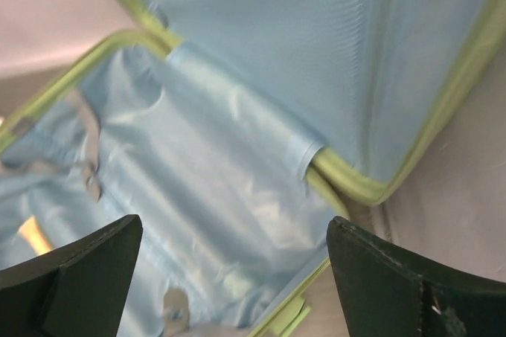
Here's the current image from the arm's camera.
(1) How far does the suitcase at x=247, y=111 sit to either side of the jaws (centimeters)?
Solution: Right: 1.4 centimeters
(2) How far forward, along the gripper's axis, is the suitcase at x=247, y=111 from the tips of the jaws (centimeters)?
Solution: ~20.4 centimeters
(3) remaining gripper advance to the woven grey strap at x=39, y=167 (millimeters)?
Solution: ~244 millimeters
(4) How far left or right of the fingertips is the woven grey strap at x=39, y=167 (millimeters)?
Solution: Left: 294 millimeters
